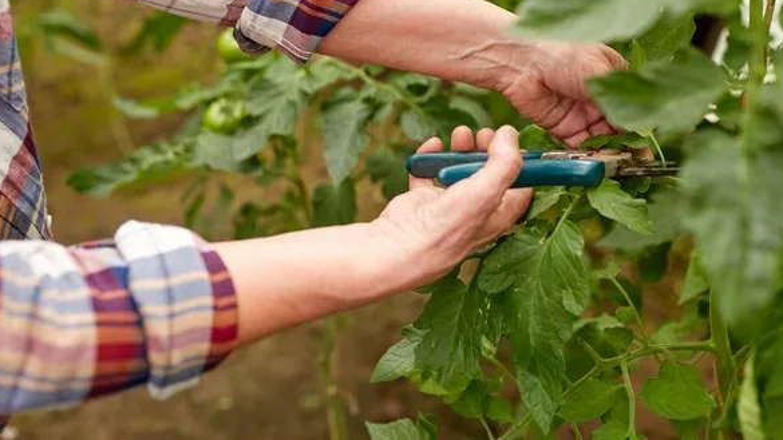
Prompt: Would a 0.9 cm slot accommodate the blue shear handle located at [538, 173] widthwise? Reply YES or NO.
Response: NO

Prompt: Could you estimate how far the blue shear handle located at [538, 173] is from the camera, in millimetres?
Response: It's about 1070 mm away.

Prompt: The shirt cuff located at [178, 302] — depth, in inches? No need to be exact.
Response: Somewhere near 38 in.

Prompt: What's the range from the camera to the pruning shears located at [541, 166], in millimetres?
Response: Estimated at 1069 mm.

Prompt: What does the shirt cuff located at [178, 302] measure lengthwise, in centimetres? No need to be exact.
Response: Maybe 11 cm.

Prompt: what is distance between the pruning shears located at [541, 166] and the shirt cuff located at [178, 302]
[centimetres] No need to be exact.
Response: approx 28 cm

